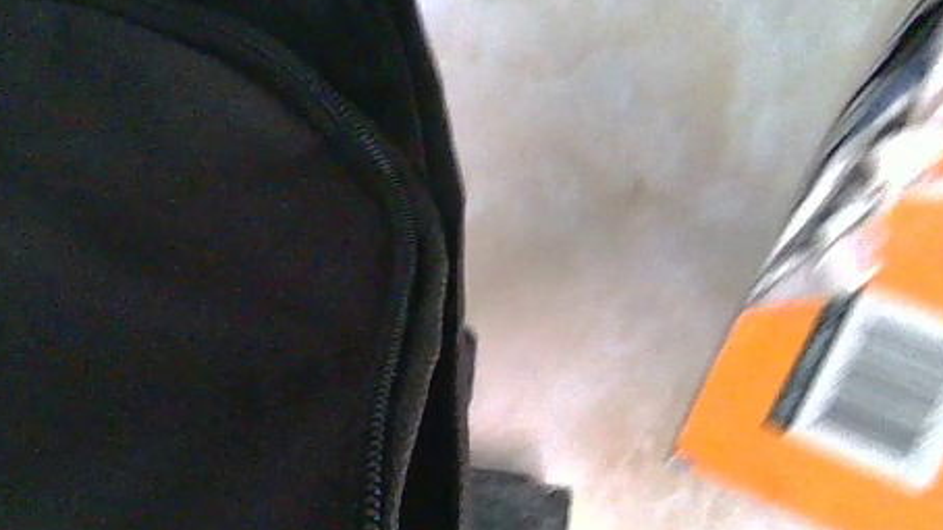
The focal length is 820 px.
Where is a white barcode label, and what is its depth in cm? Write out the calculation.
Pixel: (902, 379)
Edges: (860, 461), (934, 314)
Span in the image = √((934 - 860)² + (461 - 314)²) = 165 px
True span ≈ 3.4 cm
Distance from the camera = focal length × true span / span in the image = 820 × 3.4 / 165 = 16.9 cm
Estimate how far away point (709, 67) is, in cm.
29.4
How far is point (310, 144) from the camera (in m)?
0.211
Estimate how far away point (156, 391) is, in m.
0.211
